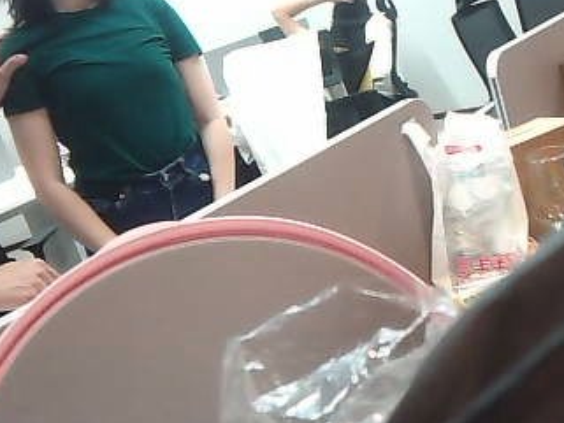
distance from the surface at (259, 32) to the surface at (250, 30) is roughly 0.16 m
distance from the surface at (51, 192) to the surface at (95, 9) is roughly 0.38 m
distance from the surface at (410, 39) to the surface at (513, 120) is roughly 4.02 m
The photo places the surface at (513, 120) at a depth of 1.18 m.
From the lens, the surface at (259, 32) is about 5.21 m away.
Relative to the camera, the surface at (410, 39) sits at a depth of 5.05 m.
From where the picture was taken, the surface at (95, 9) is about 1.64 m away.
